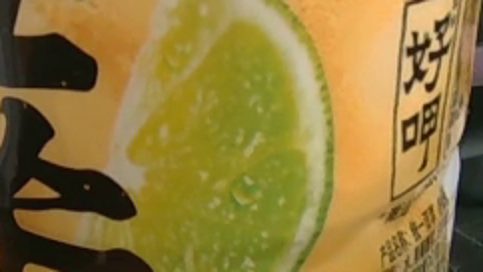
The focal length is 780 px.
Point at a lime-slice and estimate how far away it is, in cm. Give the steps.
Location: (224, 129)
Edge pixels: (113, 143), (325, 209)
Span in the image = √((325 - 113)² + (209 - 143)²) = 222 px
Actual span ≈ 2.1 cm
Depth = focal length × actual span / span in the image = 780 × 2.1 / 222 = 7.4 cm
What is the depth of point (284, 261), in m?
0.076
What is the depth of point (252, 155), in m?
0.071
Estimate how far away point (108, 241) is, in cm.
7.6
